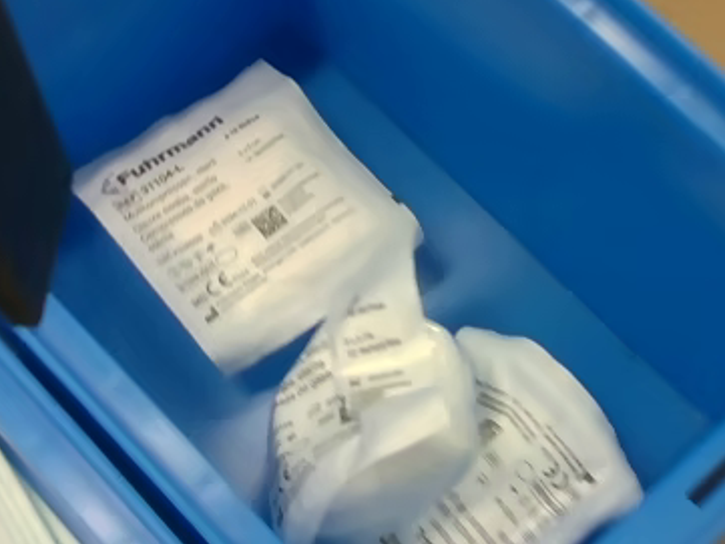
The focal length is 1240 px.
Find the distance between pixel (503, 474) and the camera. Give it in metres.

0.313 metres

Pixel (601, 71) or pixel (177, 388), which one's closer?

pixel (601, 71)

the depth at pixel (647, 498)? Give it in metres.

0.294 metres

